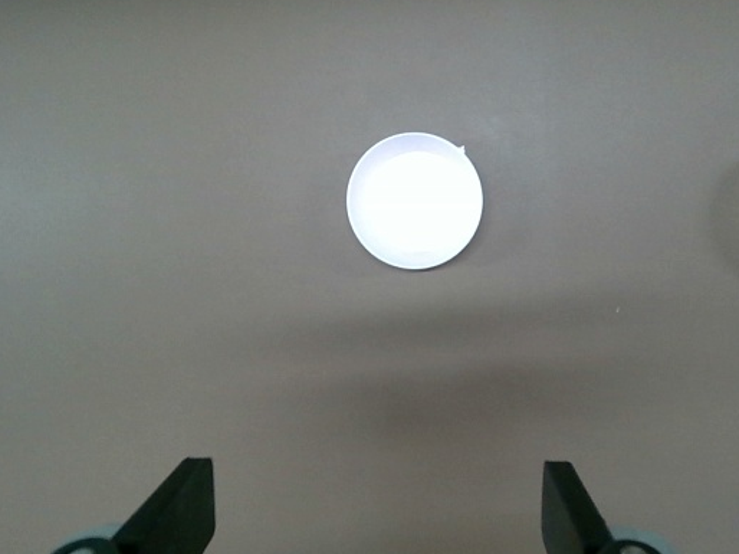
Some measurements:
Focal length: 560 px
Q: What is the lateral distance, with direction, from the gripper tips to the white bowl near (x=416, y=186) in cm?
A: Right by 1.0 cm
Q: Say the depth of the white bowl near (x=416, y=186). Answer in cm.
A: 53.1 cm
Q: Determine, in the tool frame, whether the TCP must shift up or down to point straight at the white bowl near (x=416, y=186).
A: Up
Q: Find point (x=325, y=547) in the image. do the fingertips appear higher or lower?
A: Higher
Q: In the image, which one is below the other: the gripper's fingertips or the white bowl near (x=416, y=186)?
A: The gripper's fingertips
